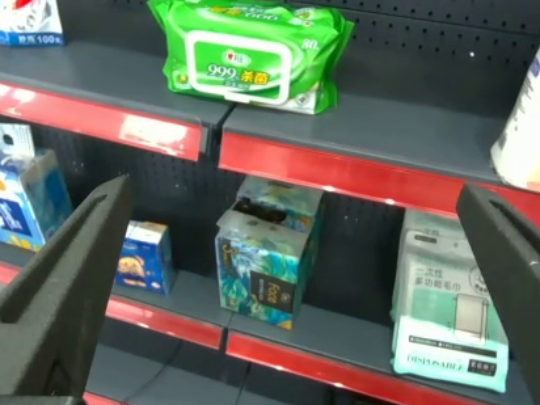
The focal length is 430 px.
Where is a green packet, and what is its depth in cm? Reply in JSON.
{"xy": [256, 50], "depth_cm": 43.7}
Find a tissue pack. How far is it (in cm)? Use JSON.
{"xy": [144, 264], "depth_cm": 69.1}
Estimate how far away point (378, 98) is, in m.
0.525
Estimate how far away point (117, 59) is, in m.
0.557
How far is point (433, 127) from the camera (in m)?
0.482
